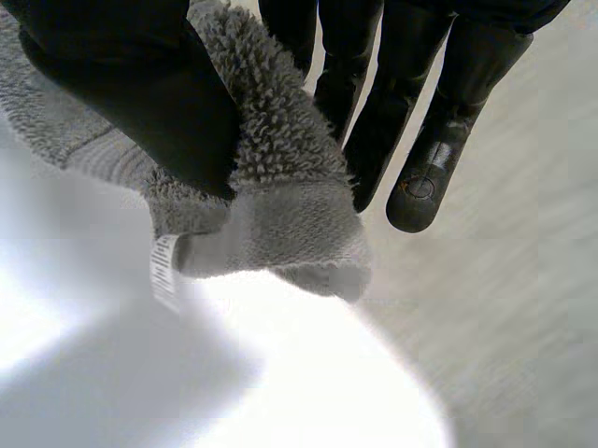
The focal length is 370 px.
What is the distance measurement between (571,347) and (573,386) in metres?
0.064

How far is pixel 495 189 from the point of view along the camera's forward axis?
1.828 ft

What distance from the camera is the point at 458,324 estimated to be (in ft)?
1.967

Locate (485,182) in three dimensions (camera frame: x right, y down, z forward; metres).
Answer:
(0.290, -0.059, 0.559)

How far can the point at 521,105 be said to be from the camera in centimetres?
53.2

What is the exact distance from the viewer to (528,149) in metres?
0.537

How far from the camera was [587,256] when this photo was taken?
0.536 m

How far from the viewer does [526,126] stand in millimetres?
534

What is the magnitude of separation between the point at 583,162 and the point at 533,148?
68 millimetres

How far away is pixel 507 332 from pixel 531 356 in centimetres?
5.0

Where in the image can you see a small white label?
(167, 269)

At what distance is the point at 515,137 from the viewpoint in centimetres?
54.0

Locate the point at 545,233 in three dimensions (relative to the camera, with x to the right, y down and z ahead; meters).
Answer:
(0.374, 0.019, 0.547)

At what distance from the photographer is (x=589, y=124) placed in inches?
20.19

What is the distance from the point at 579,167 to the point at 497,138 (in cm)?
11.8
